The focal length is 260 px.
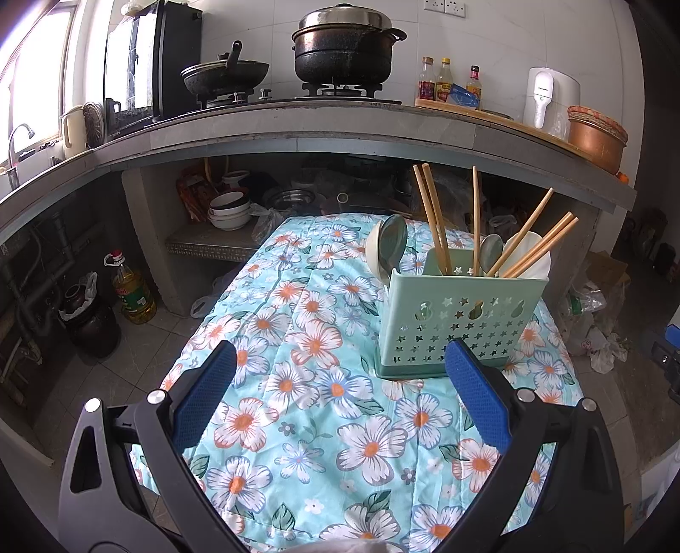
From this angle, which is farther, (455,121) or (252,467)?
(455,121)

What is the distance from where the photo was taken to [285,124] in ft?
1.564

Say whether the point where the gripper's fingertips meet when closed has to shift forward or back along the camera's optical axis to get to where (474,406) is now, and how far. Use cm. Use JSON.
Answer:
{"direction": "back", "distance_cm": 5.0}

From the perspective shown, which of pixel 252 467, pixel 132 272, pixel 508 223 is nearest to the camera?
pixel 252 467

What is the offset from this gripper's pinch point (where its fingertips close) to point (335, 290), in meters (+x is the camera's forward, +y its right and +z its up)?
(0.268, -0.009, 0.004)

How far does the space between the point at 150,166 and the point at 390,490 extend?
1.024 m

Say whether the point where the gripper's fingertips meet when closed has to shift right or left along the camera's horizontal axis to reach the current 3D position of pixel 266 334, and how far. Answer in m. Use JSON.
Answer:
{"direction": "left", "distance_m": 0.098}

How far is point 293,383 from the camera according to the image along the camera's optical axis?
0.904 ft

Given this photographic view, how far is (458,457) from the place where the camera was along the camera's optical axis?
0.203m

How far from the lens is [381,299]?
0.399 m

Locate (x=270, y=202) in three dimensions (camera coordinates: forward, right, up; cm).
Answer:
(88.6, -25.5, 24.2)

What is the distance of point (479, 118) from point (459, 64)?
2.034ft

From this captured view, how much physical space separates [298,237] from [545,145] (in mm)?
598

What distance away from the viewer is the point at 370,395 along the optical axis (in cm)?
26.9

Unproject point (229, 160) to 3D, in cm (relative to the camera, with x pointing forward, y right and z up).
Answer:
(110.9, -54.9, 53.6)

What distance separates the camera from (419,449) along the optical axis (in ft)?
0.709

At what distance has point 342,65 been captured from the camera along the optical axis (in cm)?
49.7

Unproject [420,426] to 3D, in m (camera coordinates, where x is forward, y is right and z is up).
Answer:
(0.237, 0.085, -0.168)

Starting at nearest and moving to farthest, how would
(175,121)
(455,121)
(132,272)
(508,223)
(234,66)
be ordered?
(455,121) < (175,121) < (234,66) < (508,223) < (132,272)

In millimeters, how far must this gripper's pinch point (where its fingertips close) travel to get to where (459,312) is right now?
166

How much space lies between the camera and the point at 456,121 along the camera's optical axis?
42.2 centimetres

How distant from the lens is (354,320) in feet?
1.180

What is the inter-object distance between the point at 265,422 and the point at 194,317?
0.957m

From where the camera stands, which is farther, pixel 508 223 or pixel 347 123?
pixel 508 223

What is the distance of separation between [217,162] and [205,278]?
543mm

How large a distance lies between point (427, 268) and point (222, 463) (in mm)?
312
